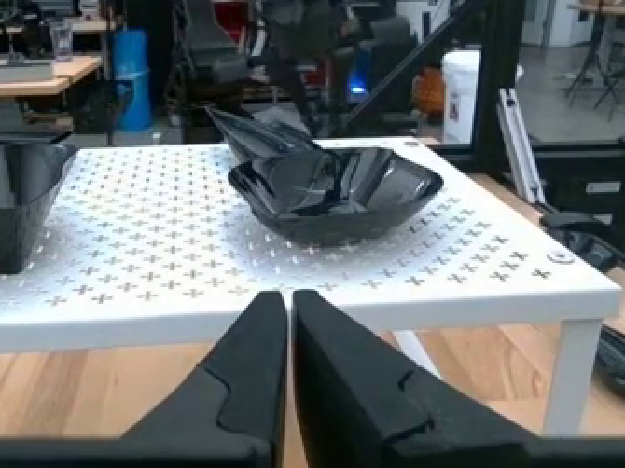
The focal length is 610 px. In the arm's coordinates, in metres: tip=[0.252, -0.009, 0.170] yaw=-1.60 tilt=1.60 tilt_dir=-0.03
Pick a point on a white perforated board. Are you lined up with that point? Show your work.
White perforated board: pixel (159, 256)
Spot straight below the gripper: below the picture
Error right in the picture: about -0.042 m
Error up in the picture: about 0.129 m
Picture right, in the arm's axes = (cos(yaw), sin(yaw)) = (cos(-1.60), sin(-1.60)) = (-0.029, -1.000)
Picture up, in the arm's axes = (-sin(yaw), cos(yaw)) = (1.000, -0.029)
Move = error right * picture right + error up * picture up = -0.042 * (-0.029, -1.000) + 0.129 * (1.000, -0.029) = (0.130, 0.038) m
Target = tip + move = (0.252, -0.009) + (0.130, 0.038) = (0.382, 0.029) m
Distance to move = sqrt(0.130^2 + 0.038^2) = 0.135 m
Lined up (within 0.02 m)? 0.135 >= 0.02, so no
